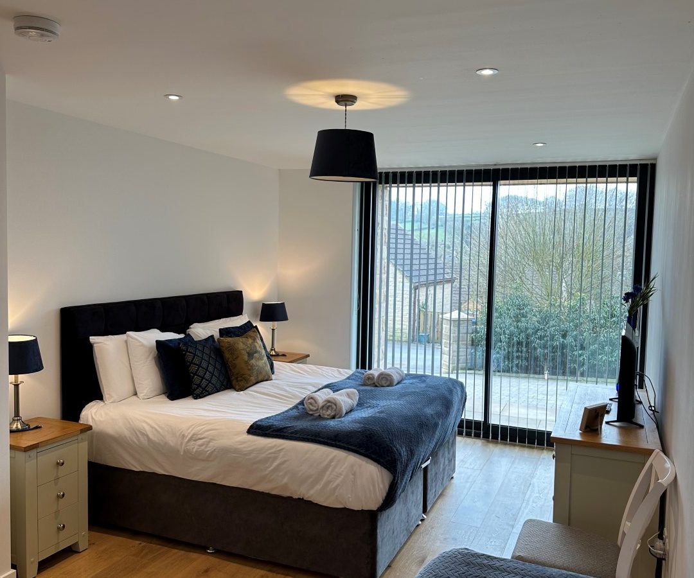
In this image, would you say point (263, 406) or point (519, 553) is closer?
point (519, 553)

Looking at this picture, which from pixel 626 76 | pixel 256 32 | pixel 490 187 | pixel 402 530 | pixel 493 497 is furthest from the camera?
pixel 490 187

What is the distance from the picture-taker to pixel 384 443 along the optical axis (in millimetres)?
3275

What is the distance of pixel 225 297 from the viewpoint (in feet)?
18.2

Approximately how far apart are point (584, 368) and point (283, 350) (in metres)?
2.91

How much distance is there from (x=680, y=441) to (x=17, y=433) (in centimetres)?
321

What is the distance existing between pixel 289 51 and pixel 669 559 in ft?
8.50

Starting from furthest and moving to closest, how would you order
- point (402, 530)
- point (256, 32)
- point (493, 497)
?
point (493, 497) > point (402, 530) > point (256, 32)

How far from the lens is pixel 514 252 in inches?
222

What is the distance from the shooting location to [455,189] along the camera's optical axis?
5828 millimetres

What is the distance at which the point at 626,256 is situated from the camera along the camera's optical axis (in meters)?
5.31

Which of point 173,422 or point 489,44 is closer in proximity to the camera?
point 489,44

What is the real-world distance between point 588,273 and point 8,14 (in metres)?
4.63

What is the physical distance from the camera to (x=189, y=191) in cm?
515

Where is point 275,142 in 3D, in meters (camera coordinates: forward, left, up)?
(4.88, 0.55, 1.13)

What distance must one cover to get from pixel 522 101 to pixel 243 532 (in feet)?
9.14

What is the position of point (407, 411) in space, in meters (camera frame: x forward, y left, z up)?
(3.80, -0.36, -0.74)

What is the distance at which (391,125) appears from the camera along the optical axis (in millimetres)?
4098

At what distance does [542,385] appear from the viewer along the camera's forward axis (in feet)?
18.5

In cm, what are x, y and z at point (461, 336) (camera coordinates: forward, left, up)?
(592, -107, -44)

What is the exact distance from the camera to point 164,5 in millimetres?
2115

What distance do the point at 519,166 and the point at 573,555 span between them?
3.71m
